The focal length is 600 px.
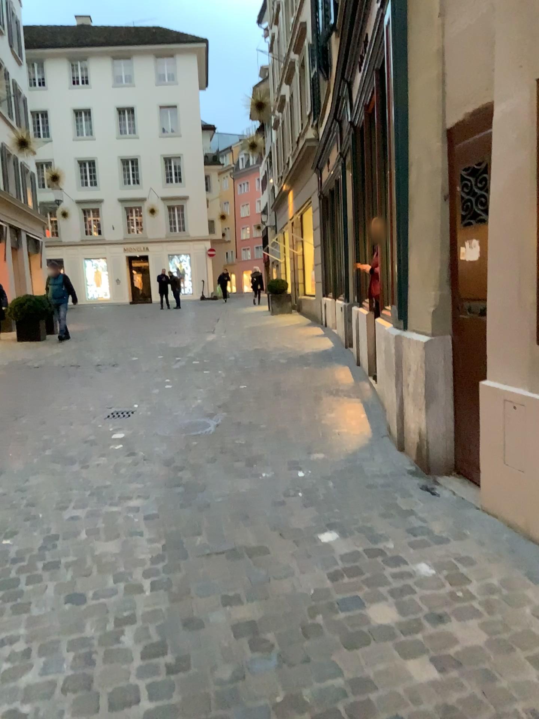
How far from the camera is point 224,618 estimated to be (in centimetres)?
221

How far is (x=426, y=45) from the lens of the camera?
3348 millimetres

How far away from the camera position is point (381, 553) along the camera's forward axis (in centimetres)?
260

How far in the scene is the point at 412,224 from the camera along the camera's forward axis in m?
3.66

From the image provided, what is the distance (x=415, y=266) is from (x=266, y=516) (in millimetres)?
1766

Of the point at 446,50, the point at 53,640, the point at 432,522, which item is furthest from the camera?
the point at 446,50

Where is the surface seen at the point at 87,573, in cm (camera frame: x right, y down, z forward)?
(-80, 98, 264)

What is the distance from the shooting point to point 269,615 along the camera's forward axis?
7.23ft

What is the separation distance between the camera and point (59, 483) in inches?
155

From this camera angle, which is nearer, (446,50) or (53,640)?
(53,640)

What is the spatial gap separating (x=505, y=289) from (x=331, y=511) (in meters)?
1.41

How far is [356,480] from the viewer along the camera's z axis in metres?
3.56

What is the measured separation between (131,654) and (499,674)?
1.18 m

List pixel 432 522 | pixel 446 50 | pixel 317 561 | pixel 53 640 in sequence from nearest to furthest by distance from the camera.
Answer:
1. pixel 53 640
2. pixel 317 561
3. pixel 432 522
4. pixel 446 50

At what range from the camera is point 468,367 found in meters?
3.18

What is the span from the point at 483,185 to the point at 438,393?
45.7 inches

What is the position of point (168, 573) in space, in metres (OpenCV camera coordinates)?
(-0.43, 0.96, 2.59)

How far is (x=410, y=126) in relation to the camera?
11.7ft

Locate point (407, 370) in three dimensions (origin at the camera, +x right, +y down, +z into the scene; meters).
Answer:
(0.89, 0.12, 3.83)

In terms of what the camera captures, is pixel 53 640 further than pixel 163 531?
No

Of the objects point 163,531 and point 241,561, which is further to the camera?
point 163,531

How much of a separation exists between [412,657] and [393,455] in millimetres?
2164

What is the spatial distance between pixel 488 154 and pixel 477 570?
190cm
